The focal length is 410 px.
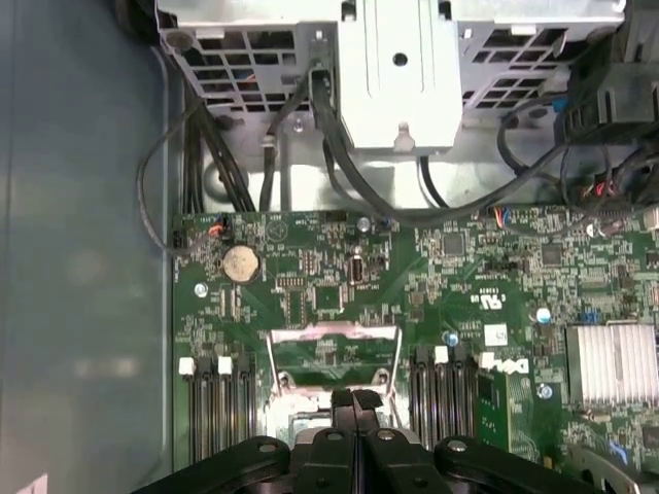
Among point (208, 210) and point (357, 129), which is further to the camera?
point (208, 210)

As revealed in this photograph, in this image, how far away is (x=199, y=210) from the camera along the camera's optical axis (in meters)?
0.249

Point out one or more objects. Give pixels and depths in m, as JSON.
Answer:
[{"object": "silver heat sink", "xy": [613, 360], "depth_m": 0.225}, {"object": "cpu cover", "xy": [330, 329], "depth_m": 0.233}]

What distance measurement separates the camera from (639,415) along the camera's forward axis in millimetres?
232

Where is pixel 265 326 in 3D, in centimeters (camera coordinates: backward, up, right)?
(-23.3, -4.3, -3.5)

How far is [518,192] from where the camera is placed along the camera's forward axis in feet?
0.829

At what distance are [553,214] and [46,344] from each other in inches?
10.04

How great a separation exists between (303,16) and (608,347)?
0.758ft

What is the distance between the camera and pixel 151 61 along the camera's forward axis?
218 mm

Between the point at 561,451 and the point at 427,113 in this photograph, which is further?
the point at 561,451

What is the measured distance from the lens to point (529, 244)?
23.8cm

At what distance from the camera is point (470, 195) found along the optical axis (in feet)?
0.832

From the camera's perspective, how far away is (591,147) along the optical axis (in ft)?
0.833

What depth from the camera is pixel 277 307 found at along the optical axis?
0.234m

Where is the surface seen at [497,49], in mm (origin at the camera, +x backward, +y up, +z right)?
(-186, 93, 79)

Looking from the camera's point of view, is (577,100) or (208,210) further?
(208,210)

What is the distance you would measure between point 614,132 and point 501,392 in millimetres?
131

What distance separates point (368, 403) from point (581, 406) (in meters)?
0.158
